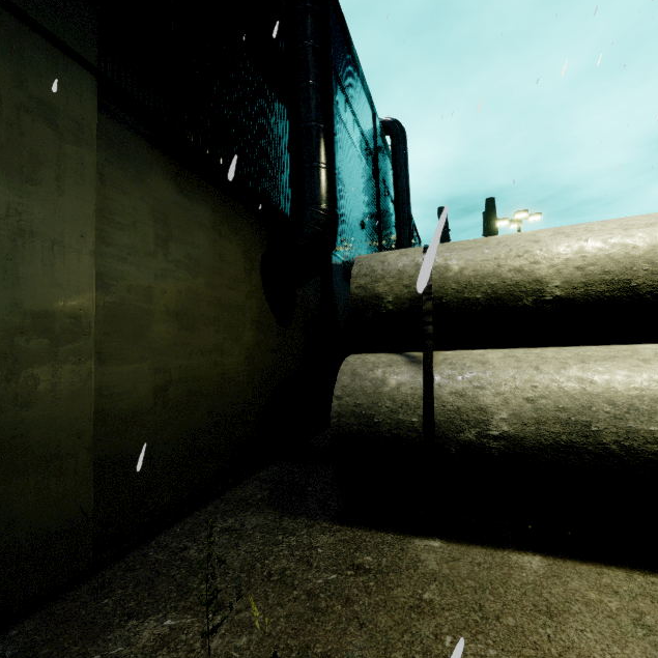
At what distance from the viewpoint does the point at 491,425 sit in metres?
3.44

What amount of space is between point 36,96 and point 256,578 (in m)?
4.80

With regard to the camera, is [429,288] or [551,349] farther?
[429,288]

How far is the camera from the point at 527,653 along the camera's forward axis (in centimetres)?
220

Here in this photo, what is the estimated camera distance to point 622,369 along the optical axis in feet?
11.0

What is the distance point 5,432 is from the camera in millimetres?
2650

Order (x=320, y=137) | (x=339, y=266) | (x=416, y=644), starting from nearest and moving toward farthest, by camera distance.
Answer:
(x=416, y=644)
(x=320, y=137)
(x=339, y=266)

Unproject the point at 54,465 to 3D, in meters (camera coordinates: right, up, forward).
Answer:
(-2.45, -1.21, 2.95)

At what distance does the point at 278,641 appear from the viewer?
92.6 inches

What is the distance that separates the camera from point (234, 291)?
19.3 ft

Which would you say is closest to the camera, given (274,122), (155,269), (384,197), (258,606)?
(258,606)

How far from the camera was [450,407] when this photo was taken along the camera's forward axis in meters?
3.65

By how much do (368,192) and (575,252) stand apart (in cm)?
1345

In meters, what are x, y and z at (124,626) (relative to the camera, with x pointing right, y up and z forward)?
(-1.56, -2.27, 2.54)

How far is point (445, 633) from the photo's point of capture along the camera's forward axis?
7.77 feet

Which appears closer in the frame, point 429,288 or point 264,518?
point 264,518

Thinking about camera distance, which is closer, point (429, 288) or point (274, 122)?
point (429, 288)

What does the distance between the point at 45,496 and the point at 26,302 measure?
5.54 ft

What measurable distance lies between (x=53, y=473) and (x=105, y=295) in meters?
1.81

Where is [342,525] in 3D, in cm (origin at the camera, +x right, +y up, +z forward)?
(16, -229, 388)

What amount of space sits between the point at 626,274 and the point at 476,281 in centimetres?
161

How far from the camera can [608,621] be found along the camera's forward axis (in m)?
2.42

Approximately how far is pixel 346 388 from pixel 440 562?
199 cm
